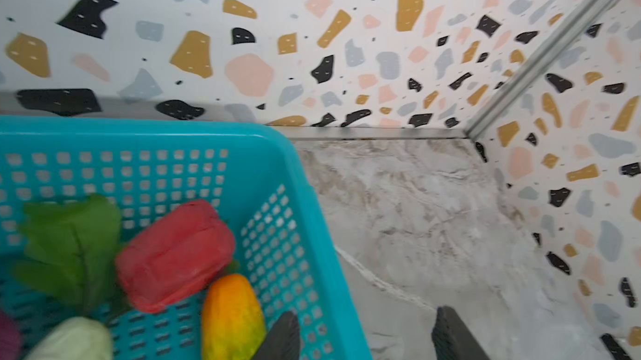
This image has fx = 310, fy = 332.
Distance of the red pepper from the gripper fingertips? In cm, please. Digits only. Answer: 18.3
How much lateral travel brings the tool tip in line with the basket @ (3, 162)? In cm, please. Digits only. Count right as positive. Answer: -21.5
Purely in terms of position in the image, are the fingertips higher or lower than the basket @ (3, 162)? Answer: lower
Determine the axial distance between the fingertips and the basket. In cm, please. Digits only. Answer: 10.5
